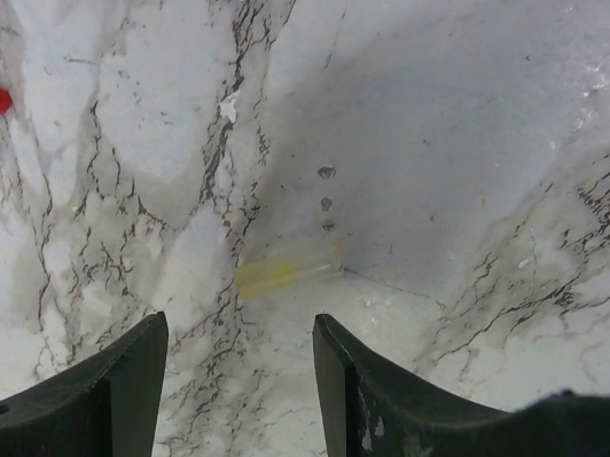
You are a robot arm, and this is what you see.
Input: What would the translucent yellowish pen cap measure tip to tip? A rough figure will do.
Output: 4 cm.
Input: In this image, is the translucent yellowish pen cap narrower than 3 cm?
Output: Yep.
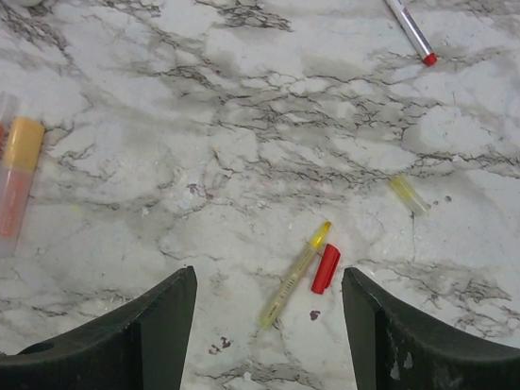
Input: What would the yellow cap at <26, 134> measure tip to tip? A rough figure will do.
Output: 4 cm.
